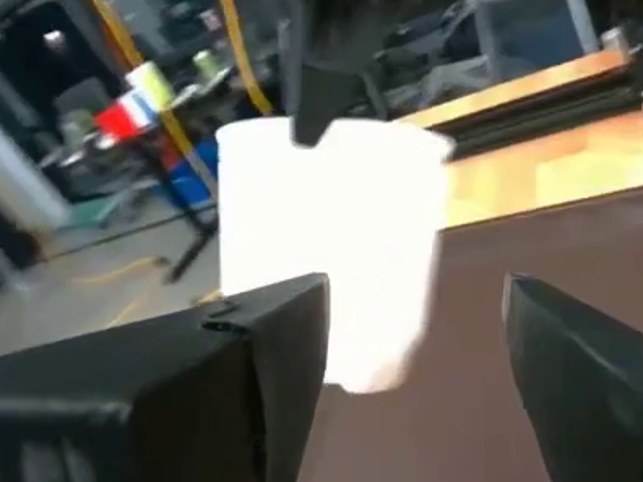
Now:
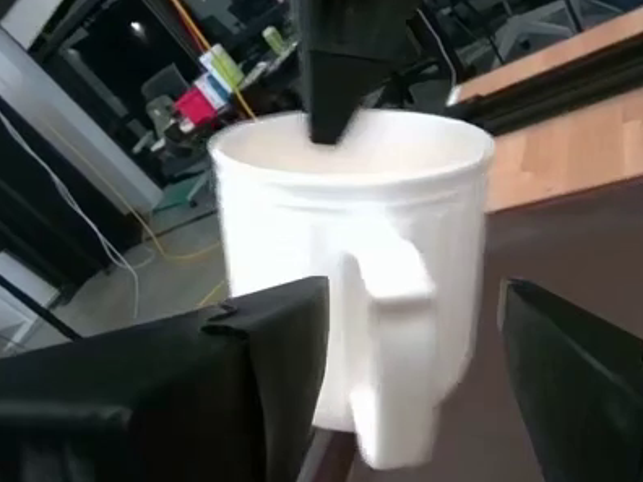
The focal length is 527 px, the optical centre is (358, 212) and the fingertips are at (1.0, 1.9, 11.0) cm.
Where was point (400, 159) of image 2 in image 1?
[371, 160]
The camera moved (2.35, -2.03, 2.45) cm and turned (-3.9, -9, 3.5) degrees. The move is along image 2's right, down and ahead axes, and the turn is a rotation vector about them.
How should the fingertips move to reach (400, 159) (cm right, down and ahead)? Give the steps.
Same point in image 1: (371, 160)
Lens distortion: small
Corrected for the turn = (371, 160) rotated by (3.9, 9, -3.5) degrees = (451, 119)
Shift in x = 451 - 400 = 51 px
Pixels from centre = 451 - 358 = 93 px
Depth = (focal length * move right - pixels from centre * move ahead) / shift = (527 * 2.35 - 93 * 2.45) / 51 = (1238.45 - 227.85) / 51 = 1010.6 / 51 = 19.8 cm
Right of the camera = (x - centre x) * depth / focal length = (400 - 358) * 19.8 / 527 = 1.6 cm
Down from the camera = (y - centre y) * depth / focal length = (159 - 212) * 19.8 / 527 = -2.0 cm
From the fingertips = (right, down, depth) - fingertips = (1.6, -2.0, 19.8) - (1.0, 1.9, 11.0) = (0.6, -3.9, 8.8) cm
If I closed now, would that point be between the fingertips? no
